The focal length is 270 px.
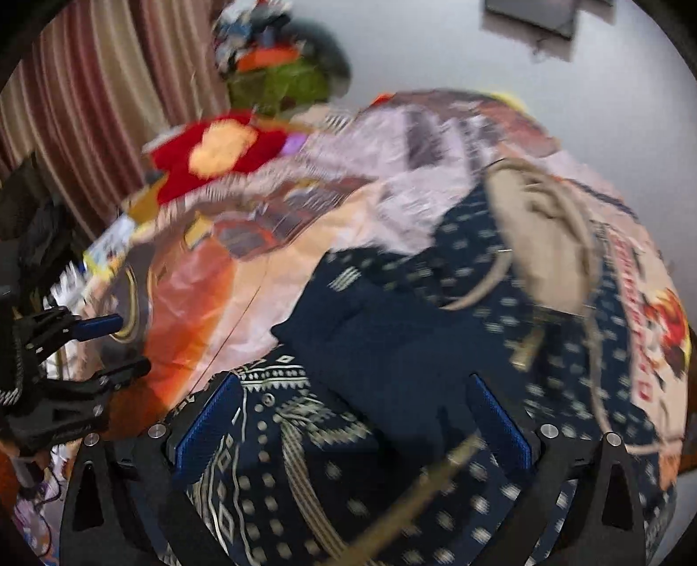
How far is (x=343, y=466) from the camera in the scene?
0.16m

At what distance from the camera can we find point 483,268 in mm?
231

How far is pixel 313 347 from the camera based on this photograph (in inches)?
9.36

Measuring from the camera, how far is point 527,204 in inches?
10.08

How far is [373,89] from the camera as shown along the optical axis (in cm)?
124.8

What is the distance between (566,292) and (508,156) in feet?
1.10

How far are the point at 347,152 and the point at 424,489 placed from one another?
18.36 inches

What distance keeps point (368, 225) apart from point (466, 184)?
0.20 m

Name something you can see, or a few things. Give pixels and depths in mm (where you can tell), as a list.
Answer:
- beige-lined hood (539, 234): 238 mm
- pale wall (437, 53)
- striped curtain (84, 97)
- navy patterned hoodie (437, 349): 203 mm

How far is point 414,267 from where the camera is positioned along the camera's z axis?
27.3 cm

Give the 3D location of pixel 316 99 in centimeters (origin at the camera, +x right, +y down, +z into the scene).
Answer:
(-18.8, -108.4, 132.9)

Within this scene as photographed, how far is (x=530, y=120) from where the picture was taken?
0.44 meters

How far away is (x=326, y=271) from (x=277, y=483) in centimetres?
21.2

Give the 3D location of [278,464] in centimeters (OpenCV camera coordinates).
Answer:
(-5.2, 13.3, 16.4)

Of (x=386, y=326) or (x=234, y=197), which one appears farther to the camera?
(x=234, y=197)

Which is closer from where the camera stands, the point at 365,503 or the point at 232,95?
the point at 365,503

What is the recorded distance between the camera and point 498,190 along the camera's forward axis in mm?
283

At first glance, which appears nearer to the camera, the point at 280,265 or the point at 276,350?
the point at 276,350
